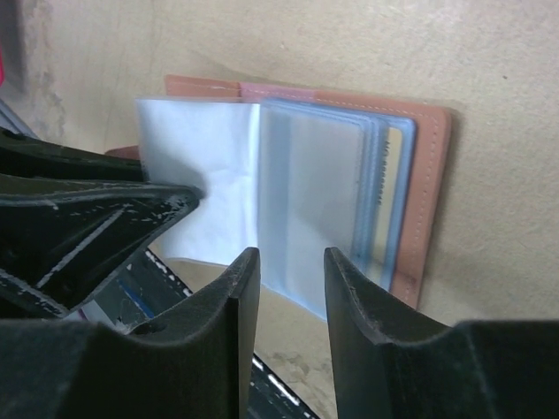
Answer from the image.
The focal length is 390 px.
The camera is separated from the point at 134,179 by 199 mm.
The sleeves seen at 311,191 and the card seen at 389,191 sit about 38 mm from each other.
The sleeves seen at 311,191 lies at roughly 173 mm from the camera.
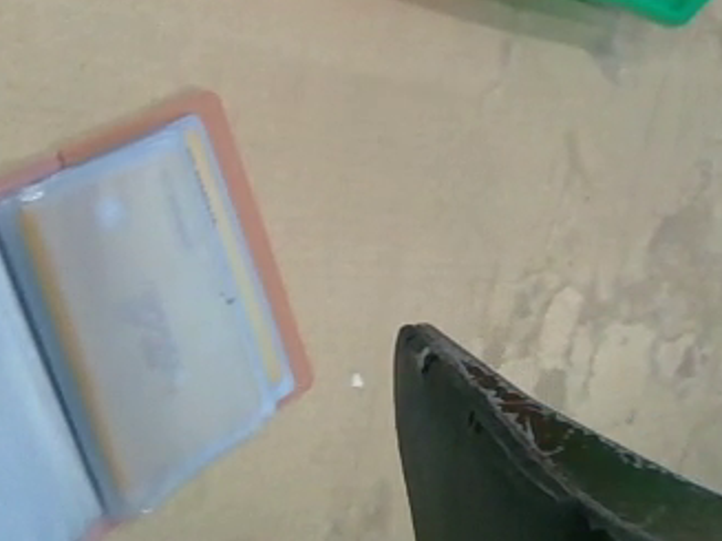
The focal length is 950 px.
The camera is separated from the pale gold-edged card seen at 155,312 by 266 mm.
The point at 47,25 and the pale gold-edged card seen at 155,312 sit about 87 mm from each other.
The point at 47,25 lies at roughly 254 mm from the camera.
